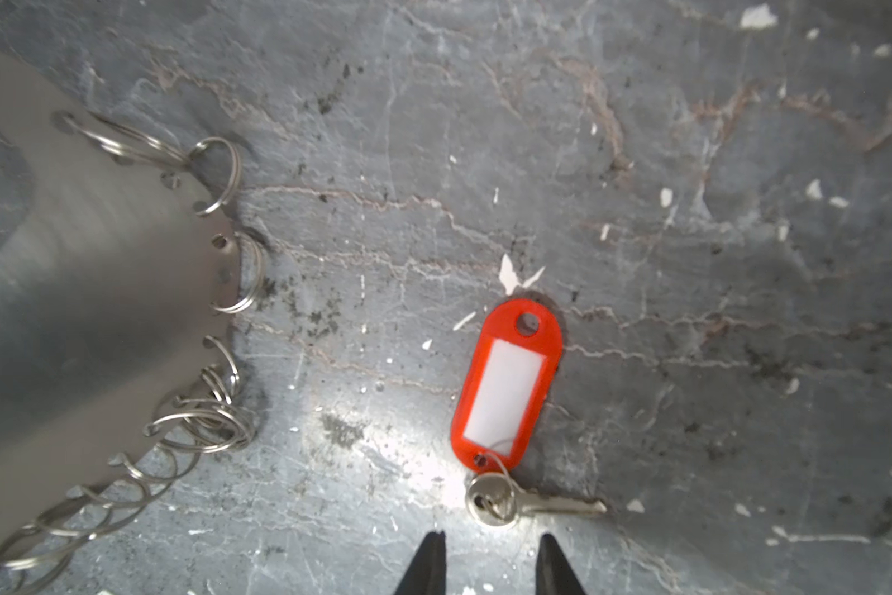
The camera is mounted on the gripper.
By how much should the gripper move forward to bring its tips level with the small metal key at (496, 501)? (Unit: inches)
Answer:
0.6 inches
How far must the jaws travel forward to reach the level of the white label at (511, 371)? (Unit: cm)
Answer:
2.7 centimeters
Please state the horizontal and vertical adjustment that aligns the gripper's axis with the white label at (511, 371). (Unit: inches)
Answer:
0.3 inches to the right, 1.3 inches up
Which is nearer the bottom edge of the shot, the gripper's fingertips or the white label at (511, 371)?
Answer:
the gripper's fingertips
